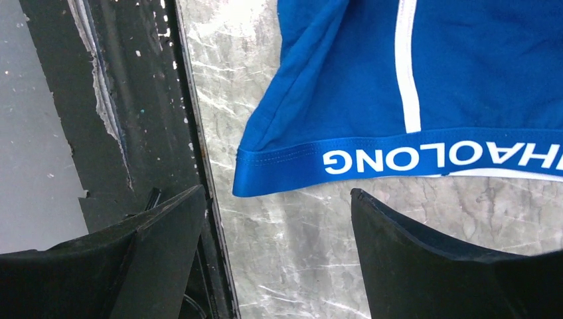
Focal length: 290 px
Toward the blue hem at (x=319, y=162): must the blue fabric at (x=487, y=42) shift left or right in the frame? left
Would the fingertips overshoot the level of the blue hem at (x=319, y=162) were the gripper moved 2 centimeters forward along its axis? nope
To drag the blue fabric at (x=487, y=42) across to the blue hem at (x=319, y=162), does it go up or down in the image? down
